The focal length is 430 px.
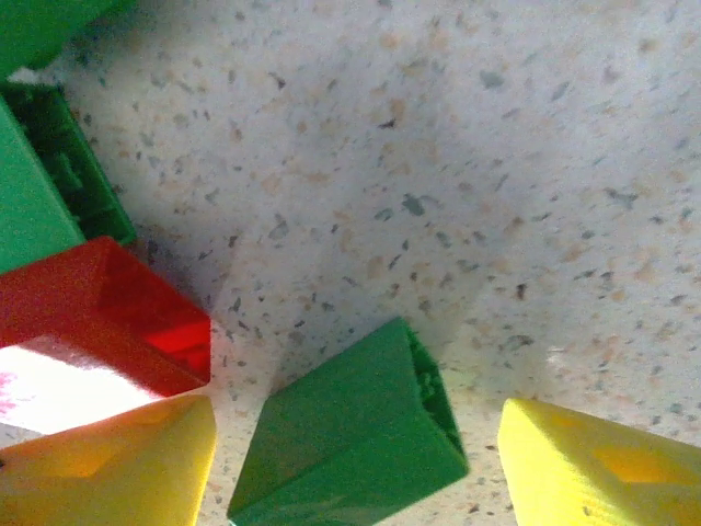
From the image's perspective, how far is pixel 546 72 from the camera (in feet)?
0.249

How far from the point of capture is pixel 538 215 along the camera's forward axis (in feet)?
0.275

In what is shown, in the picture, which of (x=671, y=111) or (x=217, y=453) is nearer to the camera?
(x=671, y=111)

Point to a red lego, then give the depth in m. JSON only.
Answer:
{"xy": [104, 312], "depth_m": 0.062}

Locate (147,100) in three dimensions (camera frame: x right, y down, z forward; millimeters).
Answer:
(-38, -30, 79)

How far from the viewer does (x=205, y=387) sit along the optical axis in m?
0.098

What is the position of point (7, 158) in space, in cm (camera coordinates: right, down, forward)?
(-5.5, -1.7, 6.7)

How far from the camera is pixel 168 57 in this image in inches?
3.01

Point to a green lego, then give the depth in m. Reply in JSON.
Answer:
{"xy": [351, 438], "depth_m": 0.067}

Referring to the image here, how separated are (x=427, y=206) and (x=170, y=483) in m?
0.069

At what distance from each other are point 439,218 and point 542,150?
23 mm

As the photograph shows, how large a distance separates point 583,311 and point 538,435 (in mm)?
30

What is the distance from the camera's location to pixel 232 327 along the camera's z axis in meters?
0.093

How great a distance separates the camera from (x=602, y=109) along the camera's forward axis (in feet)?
0.255

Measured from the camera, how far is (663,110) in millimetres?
77

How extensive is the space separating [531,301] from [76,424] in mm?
96

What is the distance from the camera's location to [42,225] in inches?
2.76
